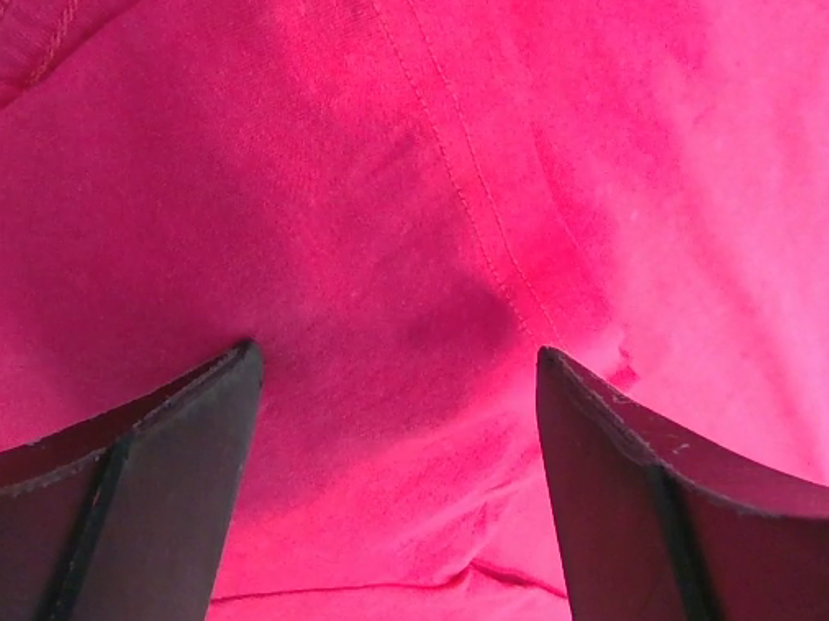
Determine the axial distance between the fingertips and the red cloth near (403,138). roughly 31 mm
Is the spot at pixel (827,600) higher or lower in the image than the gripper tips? lower
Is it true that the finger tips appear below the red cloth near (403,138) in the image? yes
